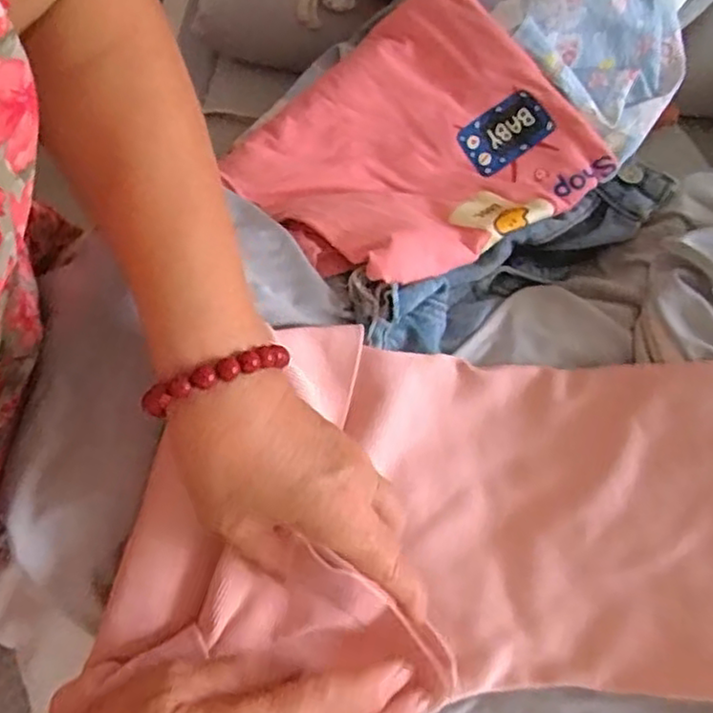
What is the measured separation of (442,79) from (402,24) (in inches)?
1.81

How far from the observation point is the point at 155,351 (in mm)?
282

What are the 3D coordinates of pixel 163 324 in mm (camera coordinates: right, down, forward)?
(-78, -14, 283)

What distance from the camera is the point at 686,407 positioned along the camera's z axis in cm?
40.2

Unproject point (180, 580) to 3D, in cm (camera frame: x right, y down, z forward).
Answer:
(-8.4, 10.4, 34.8)

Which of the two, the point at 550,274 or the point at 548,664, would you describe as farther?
the point at 550,274

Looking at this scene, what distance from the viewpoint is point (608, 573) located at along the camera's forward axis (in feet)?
1.28

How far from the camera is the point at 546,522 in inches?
15.83

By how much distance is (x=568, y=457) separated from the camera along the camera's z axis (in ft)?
1.35

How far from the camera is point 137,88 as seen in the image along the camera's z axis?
278mm

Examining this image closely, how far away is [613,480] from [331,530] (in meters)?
0.18

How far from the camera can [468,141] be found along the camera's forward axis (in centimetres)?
48.2

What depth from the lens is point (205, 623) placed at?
1.114 feet

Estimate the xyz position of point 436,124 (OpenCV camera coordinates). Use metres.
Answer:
(0.056, -0.164, 0.479)

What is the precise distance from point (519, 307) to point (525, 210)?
68mm

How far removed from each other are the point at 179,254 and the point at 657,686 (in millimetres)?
302

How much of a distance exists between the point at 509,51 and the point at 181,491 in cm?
33.9

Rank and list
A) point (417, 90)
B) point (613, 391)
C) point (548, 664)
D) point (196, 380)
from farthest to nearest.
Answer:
point (417, 90), point (613, 391), point (548, 664), point (196, 380)

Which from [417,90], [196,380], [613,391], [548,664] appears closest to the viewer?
[196,380]

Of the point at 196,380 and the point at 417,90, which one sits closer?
the point at 196,380

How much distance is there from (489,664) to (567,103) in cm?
34.2

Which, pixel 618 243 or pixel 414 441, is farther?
pixel 618 243

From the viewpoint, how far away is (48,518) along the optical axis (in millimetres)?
357
